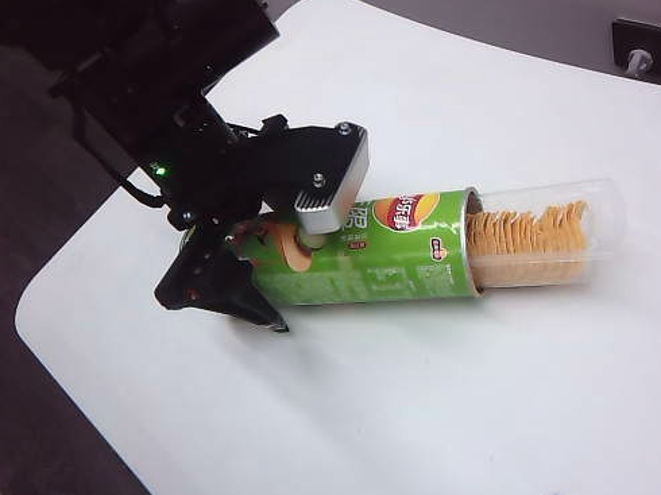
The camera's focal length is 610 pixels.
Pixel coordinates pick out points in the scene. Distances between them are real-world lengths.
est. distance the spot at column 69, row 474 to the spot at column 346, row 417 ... 1153mm.
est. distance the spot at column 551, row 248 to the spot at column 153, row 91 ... 238mm.
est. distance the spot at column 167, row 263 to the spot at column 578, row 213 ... 343mm.
